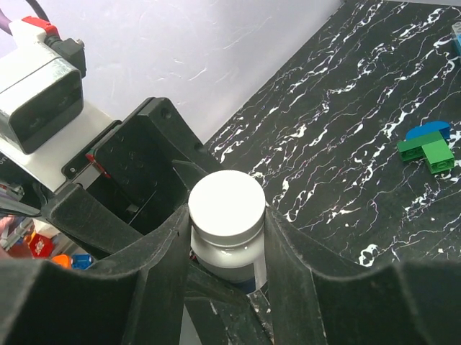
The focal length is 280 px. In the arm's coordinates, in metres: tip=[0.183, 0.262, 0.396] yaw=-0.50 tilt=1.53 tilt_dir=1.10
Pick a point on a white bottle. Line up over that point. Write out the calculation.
White bottle: at (227, 199)
Where the gripper would land: (228, 212)
Offset right in the image ≈ 0.006 m
Offset up in the image ≈ 0.002 m
Image right, in the arm's axes = (cos(yaw), sin(yaw)) = (cos(-0.50), sin(-0.50)) = (0.878, -0.479)
Image up, in the arm's axes = (-sin(yaw), cos(yaw)) = (0.479, 0.878)
Move = offset right × image right + offset up × image up = 0.006 × (0.878, -0.479) + 0.002 × (0.479, 0.878) = (0.006, -0.001) m
New position = tip + move = (0.183, 0.262) + (0.006, -0.001) = (0.189, 0.261) m
Length of the move = √(0.006² + (-0.001)²) = 0.006 m
Lined up before the move (within 0.02 m)? 0.006 < 0.02, so yes
